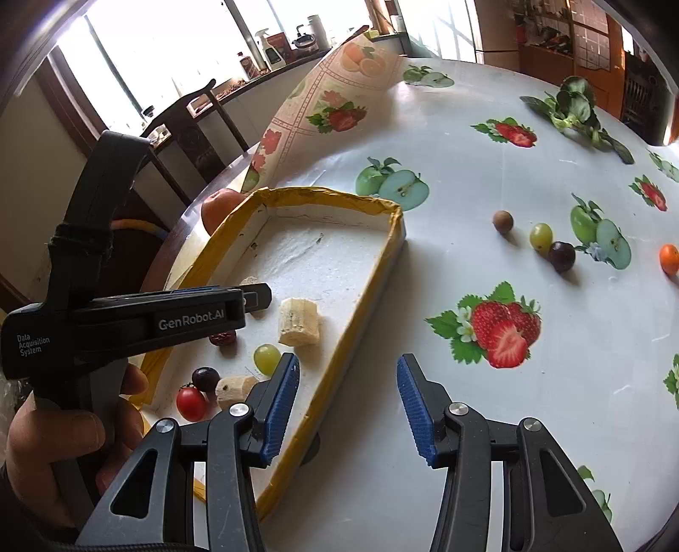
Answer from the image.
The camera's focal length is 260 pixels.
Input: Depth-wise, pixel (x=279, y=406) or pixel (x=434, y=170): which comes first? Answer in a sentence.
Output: It looks like pixel (x=279, y=406) is nearer.
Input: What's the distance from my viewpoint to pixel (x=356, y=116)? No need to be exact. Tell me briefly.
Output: Looks like 0.34m.
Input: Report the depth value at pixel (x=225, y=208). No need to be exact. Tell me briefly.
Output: 0.29m.
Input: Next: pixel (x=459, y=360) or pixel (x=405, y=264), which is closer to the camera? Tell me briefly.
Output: Going with pixel (x=459, y=360).
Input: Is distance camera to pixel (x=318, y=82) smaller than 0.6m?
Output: yes
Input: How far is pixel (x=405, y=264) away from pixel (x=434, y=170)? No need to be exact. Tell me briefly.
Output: 0.13m
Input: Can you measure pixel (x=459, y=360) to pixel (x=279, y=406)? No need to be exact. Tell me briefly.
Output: Somewhere around 0.14m.
